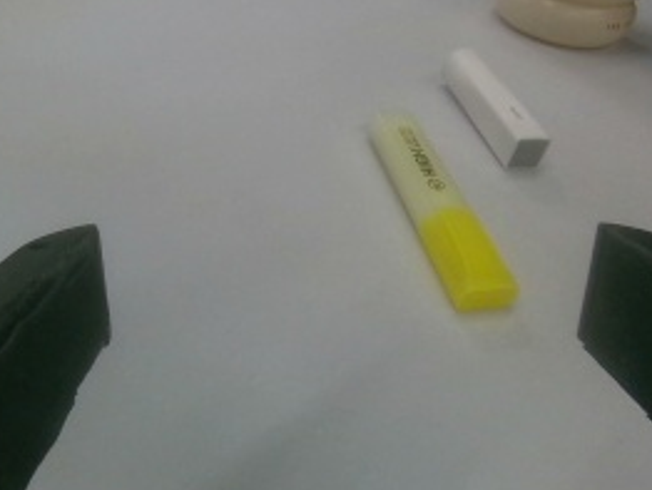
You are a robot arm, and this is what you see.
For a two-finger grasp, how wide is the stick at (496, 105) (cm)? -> About 2.5 cm across.
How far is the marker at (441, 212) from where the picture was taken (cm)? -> It's about 21.6 cm away.
